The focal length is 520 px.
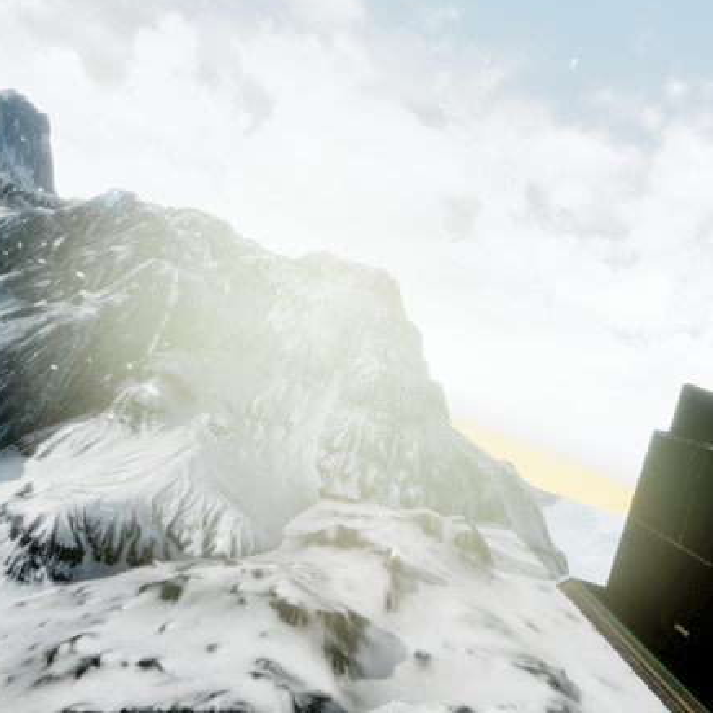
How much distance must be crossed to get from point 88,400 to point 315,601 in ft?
20.0

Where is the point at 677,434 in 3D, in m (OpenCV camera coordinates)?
(5.18, 1.25, 8.09)

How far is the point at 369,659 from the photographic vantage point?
198 inches

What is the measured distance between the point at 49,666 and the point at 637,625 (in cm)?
694

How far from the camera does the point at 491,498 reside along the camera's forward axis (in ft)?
38.0

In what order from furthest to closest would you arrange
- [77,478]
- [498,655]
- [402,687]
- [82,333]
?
1. [82,333]
2. [77,478]
3. [498,655]
4. [402,687]

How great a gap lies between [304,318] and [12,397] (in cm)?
589

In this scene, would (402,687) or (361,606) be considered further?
(361,606)

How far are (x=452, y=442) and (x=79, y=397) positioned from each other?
764cm

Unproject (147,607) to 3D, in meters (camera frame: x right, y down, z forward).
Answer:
(-1.94, 2.35, 5.28)

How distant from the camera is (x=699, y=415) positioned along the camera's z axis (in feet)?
27.4

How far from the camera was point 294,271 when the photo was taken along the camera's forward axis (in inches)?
583

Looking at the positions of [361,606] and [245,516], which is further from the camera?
[245,516]

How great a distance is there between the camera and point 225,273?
1334 centimetres

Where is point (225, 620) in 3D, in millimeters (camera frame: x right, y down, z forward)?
(-1143, 2348, 4970)

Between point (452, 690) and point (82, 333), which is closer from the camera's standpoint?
point (452, 690)

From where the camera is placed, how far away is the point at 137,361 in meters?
10.3

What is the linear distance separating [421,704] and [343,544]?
8.67ft

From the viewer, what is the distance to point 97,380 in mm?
9710

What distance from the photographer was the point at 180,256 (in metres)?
13.2

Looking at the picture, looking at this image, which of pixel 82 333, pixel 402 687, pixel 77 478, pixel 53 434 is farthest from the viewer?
pixel 82 333

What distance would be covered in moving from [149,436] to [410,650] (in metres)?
5.67

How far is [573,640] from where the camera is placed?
21.8 ft
